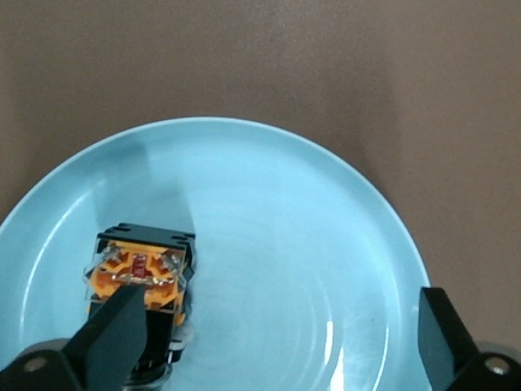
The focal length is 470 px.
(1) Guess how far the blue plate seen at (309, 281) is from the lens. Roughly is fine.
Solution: 8 inches
